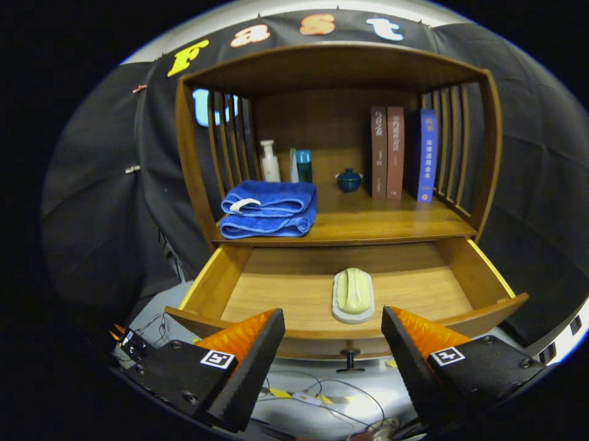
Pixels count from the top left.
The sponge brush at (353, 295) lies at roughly 29.7cm from the camera.
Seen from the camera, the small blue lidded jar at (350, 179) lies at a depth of 48.9cm.
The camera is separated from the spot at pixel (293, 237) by 35.0cm.
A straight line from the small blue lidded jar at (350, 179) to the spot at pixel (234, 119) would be 35.2cm long.
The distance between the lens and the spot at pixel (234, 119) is 43.0cm.
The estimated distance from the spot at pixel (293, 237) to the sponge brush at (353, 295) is 15.2cm.
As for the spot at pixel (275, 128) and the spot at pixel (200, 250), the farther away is the spot at pixel (200, 250).
